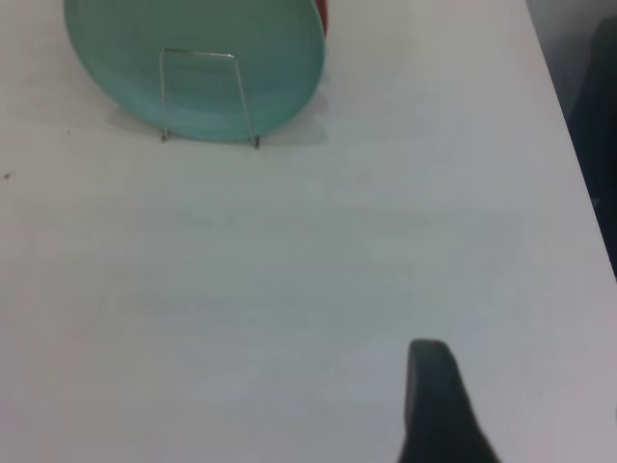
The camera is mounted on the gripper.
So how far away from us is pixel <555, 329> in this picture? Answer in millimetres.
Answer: 465 millimetres
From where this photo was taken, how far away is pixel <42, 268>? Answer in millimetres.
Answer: 470 millimetres
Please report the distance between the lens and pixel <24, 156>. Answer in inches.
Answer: 20.7 inches
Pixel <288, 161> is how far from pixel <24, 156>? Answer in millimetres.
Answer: 234 millimetres
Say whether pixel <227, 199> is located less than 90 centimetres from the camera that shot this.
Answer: yes
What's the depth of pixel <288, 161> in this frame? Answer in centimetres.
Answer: 53.8 centimetres
